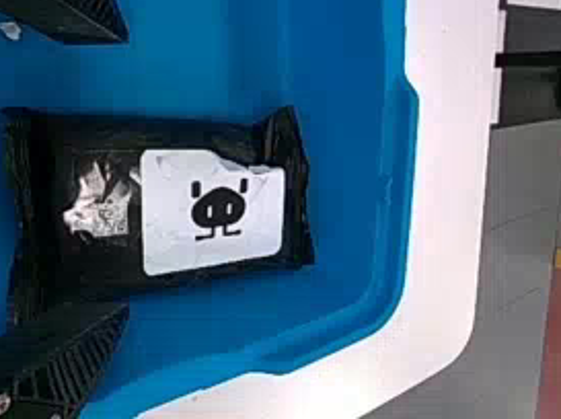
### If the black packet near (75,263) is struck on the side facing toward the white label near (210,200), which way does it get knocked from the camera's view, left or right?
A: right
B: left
B

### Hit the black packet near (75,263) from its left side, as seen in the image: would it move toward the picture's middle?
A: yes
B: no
A

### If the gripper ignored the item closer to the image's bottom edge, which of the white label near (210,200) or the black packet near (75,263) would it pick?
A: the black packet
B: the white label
B

